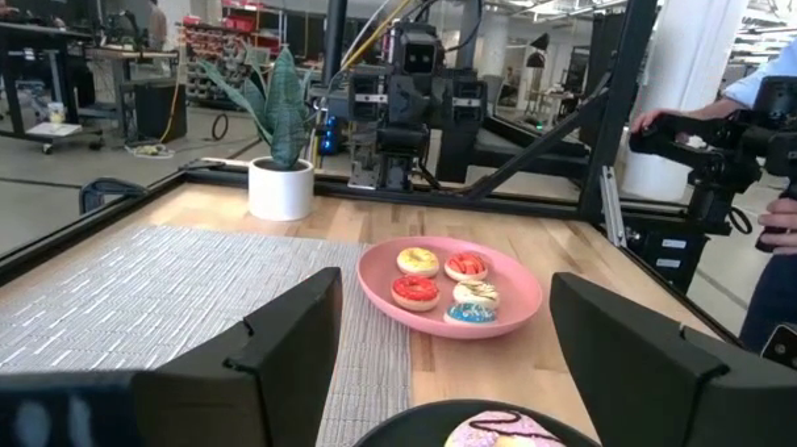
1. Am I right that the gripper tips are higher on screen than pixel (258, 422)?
yes
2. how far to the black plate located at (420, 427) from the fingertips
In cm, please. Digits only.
17.3
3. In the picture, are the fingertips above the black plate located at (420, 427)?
yes
